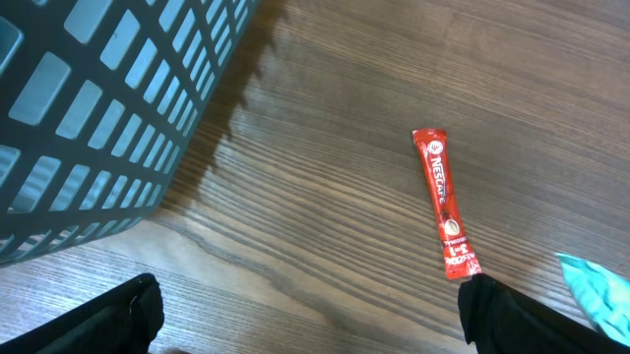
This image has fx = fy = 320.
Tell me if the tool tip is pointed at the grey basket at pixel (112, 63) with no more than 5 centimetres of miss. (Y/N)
N.

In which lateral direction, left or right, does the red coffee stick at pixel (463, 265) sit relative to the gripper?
Right.

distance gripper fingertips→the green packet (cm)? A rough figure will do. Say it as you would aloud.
Thirty-eight centimetres.

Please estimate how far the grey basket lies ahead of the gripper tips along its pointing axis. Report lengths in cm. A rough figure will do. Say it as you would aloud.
Nine centimetres.

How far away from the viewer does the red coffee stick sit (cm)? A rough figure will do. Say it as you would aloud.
Thirty-one centimetres.

